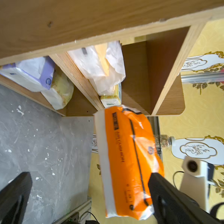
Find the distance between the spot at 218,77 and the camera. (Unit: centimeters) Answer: 92.6cm.
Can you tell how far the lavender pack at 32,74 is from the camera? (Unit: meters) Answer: 0.214m.
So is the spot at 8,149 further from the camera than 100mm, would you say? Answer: Yes.
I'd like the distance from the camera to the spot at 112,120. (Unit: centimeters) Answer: 21.6cm.
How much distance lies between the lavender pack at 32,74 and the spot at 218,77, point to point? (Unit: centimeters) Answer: 108.2cm.
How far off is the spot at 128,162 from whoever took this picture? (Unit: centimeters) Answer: 19.6cm.
